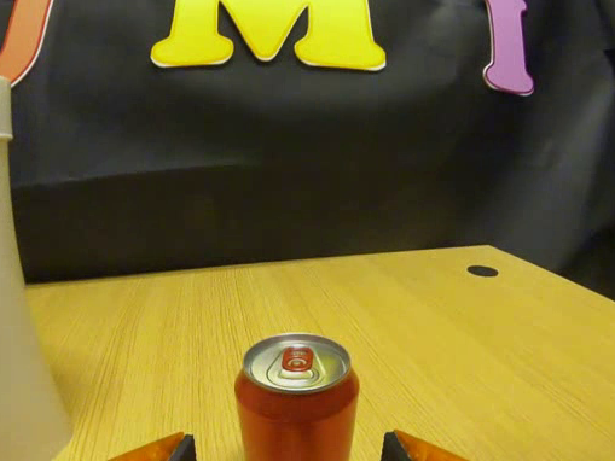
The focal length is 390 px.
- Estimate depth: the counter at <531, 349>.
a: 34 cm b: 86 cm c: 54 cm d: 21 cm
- a: 34 cm
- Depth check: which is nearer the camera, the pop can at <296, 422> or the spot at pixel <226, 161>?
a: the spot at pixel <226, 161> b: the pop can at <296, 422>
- b: the pop can at <296, 422>
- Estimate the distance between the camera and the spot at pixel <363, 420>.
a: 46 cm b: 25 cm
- b: 25 cm
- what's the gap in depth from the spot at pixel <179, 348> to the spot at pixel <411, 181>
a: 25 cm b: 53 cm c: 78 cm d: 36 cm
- a: 25 cm
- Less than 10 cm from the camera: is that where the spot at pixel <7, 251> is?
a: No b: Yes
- a: No
